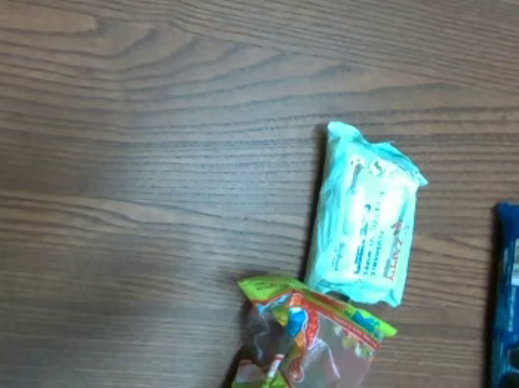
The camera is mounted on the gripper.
Am I right that the packet @ column 358, row 262 is wider than 9 centimetres?
No
how long the packet @ column 358, row 262 is (centimetres)?
11.3 centimetres
please estimate depth for the packet @ column 358, row 262
In centimetres, please.
34.1 centimetres
